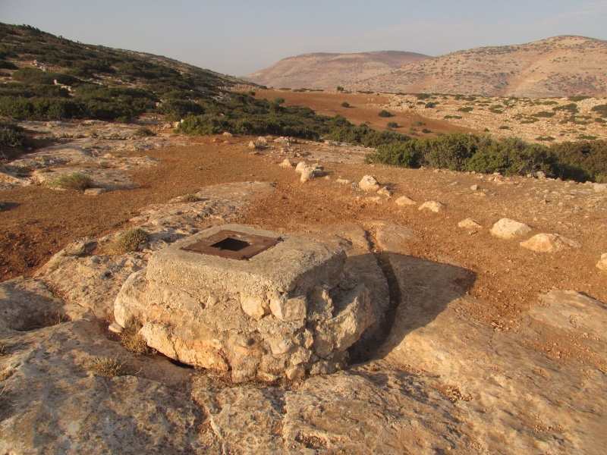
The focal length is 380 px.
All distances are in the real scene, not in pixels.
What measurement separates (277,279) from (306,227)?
3.16m

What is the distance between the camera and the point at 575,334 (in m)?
3.71

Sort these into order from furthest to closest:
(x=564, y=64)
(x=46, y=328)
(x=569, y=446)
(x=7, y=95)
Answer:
1. (x=564, y=64)
2. (x=7, y=95)
3. (x=46, y=328)
4. (x=569, y=446)

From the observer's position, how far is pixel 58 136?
41.8 feet

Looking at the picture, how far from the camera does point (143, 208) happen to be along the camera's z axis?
22.8 feet

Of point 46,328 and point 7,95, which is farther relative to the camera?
point 7,95

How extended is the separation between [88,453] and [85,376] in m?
0.72

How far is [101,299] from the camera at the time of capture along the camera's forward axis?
407cm

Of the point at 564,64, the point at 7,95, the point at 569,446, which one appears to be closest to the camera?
the point at 569,446

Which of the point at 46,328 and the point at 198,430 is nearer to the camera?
the point at 198,430

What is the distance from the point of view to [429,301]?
4.22 m

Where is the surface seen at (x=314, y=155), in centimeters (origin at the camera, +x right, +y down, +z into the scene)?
(36, -238, 1260)

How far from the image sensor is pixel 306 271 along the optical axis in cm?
338

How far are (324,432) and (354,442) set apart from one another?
201mm

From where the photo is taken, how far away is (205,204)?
7.12 m

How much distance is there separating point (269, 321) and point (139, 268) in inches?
89.7

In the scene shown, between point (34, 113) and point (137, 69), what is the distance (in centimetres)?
2062

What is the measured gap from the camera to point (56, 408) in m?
2.43

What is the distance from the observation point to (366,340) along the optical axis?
389 cm

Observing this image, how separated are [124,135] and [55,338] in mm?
12139

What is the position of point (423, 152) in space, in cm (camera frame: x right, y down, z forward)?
(349, -218, 1123)

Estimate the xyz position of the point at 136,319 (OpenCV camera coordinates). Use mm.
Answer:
(-1561, 864, 3602)

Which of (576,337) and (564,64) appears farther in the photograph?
(564,64)
